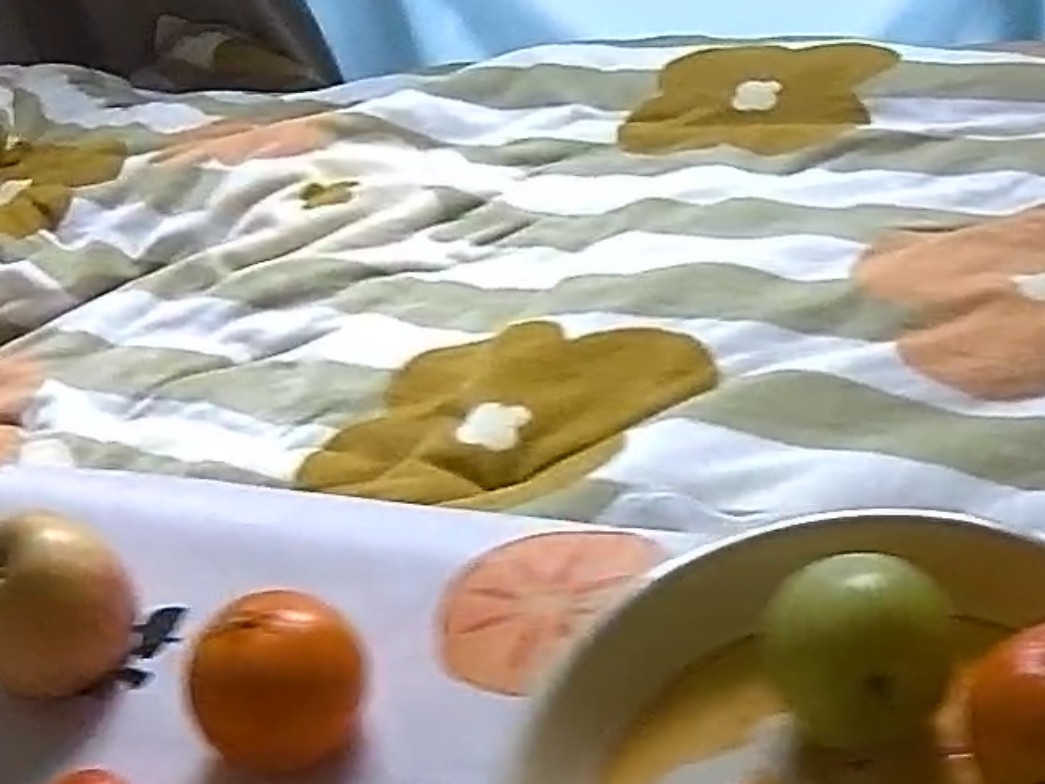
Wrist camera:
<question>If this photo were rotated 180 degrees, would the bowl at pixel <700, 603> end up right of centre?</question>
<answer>No</answer>
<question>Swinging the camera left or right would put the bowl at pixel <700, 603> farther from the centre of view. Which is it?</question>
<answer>Left</answer>
